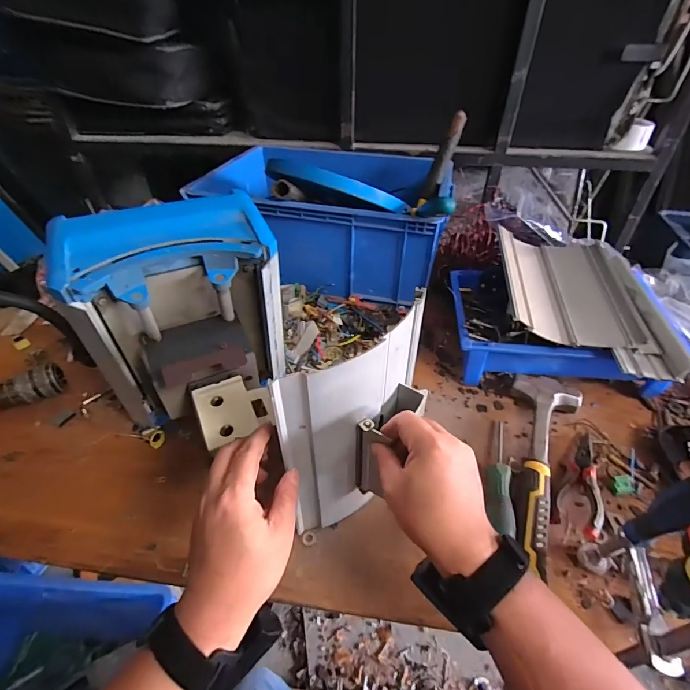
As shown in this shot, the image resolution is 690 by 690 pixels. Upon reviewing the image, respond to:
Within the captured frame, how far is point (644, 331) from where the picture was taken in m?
0.516

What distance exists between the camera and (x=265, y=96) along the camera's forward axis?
100.5 cm

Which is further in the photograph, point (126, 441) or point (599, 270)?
point (599, 270)

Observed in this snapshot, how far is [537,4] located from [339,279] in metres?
0.639

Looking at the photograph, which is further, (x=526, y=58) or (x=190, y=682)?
(x=526, y=58)

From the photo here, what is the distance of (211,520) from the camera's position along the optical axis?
0.281 meters

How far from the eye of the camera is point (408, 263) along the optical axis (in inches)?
26.85

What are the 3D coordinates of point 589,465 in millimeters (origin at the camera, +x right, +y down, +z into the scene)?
(304, 150, 486)

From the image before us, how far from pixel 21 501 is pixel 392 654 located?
848 mm

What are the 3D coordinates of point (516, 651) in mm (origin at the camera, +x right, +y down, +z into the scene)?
(107, 191, 244)

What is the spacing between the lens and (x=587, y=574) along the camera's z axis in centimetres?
41.3

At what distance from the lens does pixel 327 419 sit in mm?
328

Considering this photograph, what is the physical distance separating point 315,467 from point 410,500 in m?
0.110

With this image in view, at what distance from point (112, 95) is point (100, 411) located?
761 millimetres

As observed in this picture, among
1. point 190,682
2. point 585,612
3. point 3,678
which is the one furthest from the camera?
point 3,678

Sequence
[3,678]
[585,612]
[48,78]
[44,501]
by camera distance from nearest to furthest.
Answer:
[585,612] → [44,501] → [3,678] → [48,78]

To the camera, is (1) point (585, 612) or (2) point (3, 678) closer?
(1) point (585, 612)

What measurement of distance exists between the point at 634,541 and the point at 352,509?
27.4 cm

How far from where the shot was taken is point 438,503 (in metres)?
0.282

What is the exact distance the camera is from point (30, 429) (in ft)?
1.789

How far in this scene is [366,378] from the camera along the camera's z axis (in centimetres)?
32.5

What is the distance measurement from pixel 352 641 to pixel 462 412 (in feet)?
2.346

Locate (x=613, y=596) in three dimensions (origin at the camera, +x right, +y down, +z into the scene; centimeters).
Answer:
(27.3, 25.5, 39.8)
